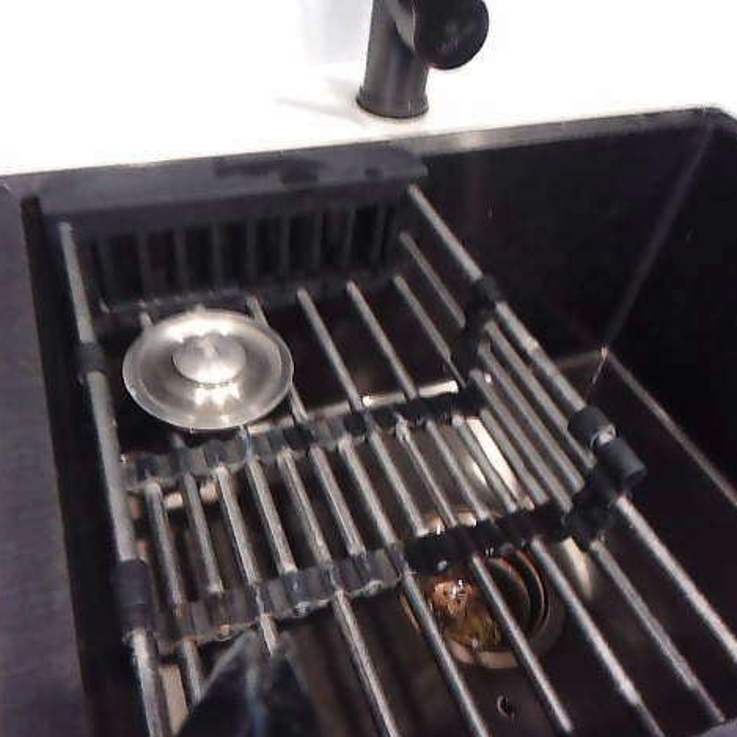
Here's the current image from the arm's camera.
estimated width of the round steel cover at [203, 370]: 3.4 in
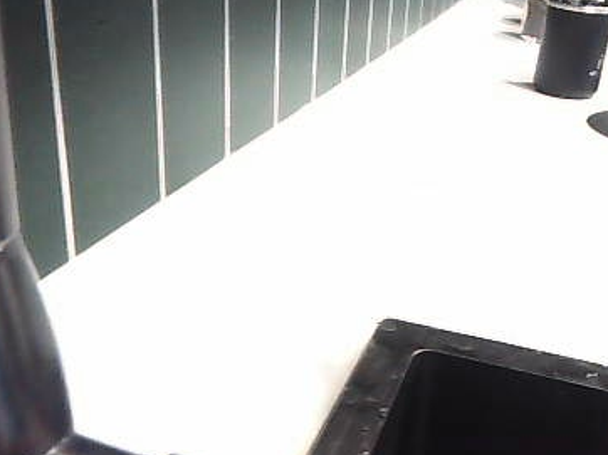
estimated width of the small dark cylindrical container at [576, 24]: 2.9 in
